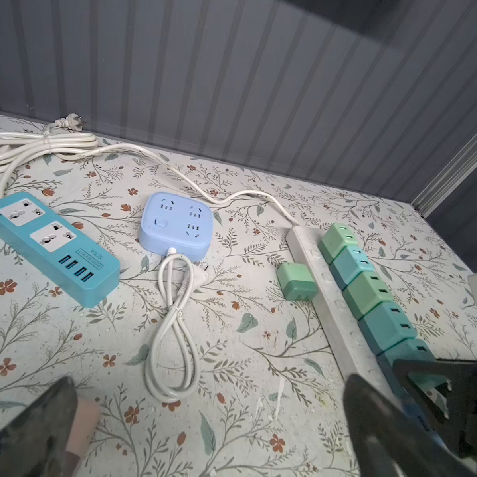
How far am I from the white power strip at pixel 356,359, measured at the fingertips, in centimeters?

28.4

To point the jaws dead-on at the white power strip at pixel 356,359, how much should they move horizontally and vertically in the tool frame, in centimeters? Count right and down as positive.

17.1, 16.7

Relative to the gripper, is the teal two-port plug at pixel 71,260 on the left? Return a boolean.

true

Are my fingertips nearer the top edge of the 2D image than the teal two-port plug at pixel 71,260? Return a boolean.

false

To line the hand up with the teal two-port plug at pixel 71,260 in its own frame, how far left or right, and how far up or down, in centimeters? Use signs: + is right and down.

-14.1, 5.8

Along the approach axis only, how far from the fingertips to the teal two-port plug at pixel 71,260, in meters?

0.183

